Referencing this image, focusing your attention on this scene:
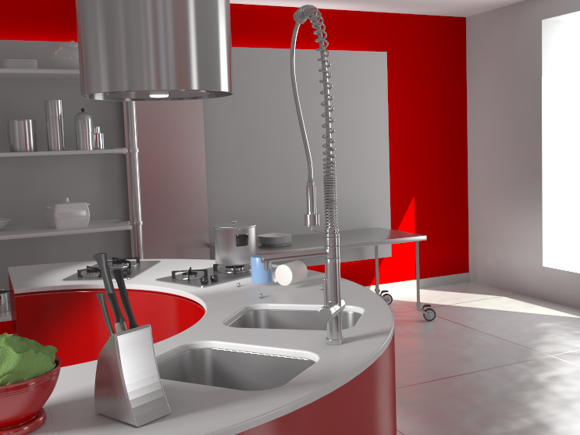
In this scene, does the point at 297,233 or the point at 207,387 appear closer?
the point at 207,387

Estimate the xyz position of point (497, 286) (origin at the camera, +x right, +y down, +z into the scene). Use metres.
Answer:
(1.97, 0.65, 6.54)

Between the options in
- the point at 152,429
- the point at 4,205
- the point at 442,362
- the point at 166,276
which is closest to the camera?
the point at 152,429

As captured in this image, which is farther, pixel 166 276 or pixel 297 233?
pixel 297 233

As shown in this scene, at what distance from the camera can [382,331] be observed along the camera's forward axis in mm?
1977

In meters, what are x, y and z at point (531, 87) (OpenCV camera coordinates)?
(2.09, -1.13, 5.94)

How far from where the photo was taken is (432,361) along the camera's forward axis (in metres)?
4.47

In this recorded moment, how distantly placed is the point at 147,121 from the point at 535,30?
11.0 ft

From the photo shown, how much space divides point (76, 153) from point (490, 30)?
3.98 m

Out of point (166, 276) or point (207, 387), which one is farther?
point (166, 276)

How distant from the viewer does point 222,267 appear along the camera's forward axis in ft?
10.1

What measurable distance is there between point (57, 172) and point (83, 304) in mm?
2334

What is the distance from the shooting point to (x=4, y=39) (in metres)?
5.02

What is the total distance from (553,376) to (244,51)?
327 centimetres

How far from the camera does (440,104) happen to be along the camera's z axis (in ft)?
21.7

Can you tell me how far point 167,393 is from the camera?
154 centimetres

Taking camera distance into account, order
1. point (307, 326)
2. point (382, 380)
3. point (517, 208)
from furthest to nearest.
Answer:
point (517, 208) > point (307, 326) > point (382, 380)

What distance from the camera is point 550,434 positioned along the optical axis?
10.8 ft

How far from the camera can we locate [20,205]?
4.88 meters

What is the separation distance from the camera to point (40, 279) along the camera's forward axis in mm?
2995

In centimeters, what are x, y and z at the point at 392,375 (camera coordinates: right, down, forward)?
(29, 45, 198)

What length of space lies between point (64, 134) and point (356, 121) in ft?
8.11

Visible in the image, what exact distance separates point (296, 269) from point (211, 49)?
37.9 inches
